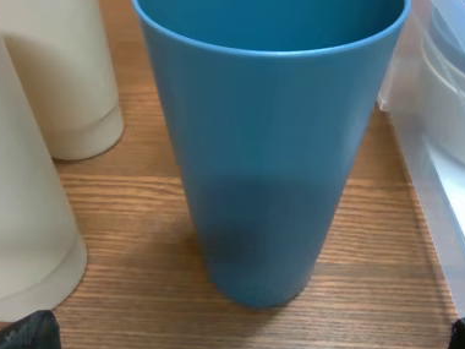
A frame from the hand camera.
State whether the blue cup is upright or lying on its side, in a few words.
Standing upright
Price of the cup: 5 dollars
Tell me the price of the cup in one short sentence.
The cup costs 5 dollars.
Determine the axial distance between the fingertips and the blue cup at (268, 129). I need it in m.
Approximately 0.048 metres.
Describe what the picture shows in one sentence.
A blue cup stands on a brown wood-grain surface, with two cream-colored objects to its left and a translucent plastic item at the right edge.
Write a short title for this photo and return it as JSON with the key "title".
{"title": "Tabletop Scene with a Blue Cup"}
